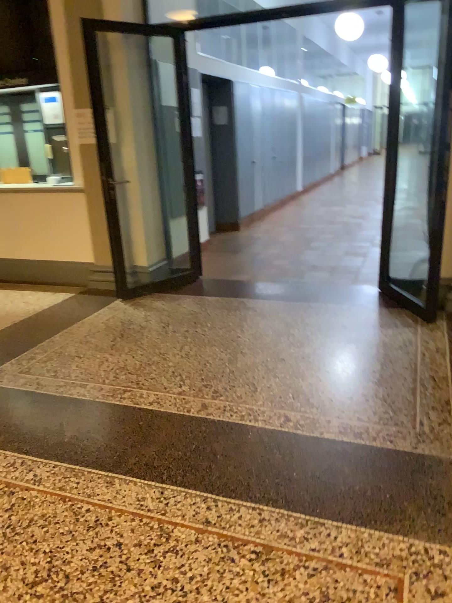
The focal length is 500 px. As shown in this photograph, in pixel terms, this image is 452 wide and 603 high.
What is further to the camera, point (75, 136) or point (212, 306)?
point (75, 136)

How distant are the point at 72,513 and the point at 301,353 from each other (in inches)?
70.4

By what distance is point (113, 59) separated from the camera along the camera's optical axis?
4.32 m

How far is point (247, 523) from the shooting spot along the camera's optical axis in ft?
6.09

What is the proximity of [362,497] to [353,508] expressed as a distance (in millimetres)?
86

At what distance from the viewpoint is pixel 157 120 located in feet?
16.0

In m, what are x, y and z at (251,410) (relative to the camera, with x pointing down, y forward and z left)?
(0.61, 2.67, -0.14)

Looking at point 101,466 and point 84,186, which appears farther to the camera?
point 84,186

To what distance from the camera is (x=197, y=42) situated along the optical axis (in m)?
4.75

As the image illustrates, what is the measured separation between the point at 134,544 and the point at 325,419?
1.15 m

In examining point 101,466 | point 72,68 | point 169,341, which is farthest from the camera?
point 72,68

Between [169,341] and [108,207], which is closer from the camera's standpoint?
[169,341]

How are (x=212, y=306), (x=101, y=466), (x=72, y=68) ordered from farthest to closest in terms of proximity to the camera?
(x=72, y=68)
(x=212, y=306)
(x=101, y=466)

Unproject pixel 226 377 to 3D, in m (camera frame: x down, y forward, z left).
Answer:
(0.50, 3.03, -0.01)

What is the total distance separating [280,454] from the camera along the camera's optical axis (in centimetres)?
226

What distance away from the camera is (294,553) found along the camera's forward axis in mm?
1719

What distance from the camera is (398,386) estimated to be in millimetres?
2816

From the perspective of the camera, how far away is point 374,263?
4.73 meters

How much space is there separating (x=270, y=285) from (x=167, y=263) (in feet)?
3.56

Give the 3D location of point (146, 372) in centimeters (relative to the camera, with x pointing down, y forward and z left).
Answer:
(48, 313, 49)

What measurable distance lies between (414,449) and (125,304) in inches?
112

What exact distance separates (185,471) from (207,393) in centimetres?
71

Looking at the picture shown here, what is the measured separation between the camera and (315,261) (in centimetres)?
495
